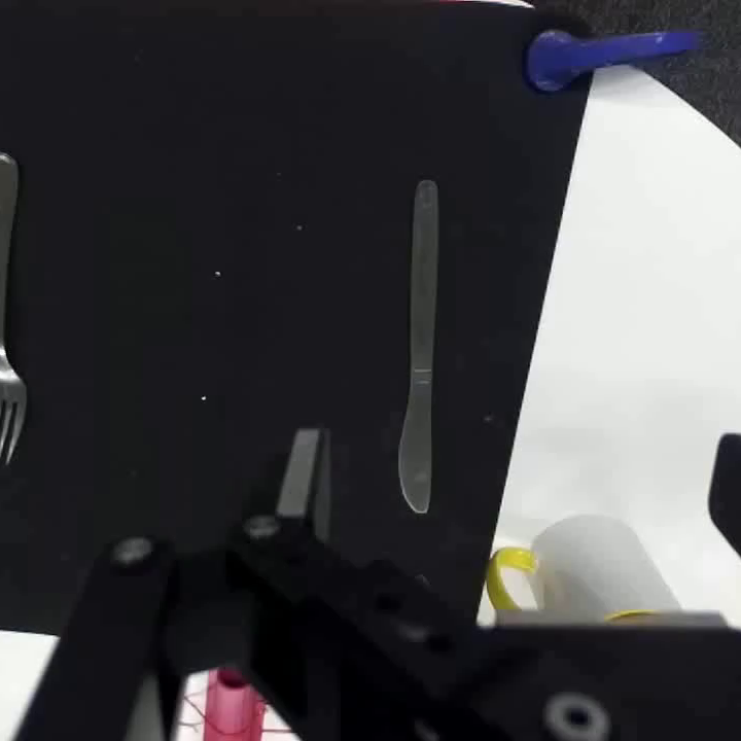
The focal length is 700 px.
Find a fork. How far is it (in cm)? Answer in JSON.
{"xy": [3, 387], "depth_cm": 42.3}
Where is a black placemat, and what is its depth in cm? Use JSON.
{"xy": [227, 132], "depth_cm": 37.7}
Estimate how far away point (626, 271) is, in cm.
41.3
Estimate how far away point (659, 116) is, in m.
0.38
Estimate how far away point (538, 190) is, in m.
0.39
